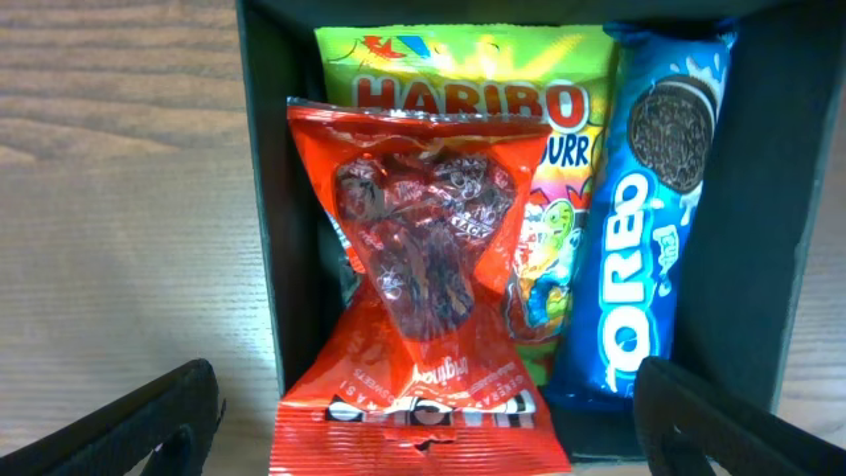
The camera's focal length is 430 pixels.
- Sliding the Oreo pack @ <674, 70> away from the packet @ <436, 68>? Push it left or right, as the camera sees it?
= right
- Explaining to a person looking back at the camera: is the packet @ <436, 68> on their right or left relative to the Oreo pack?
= right
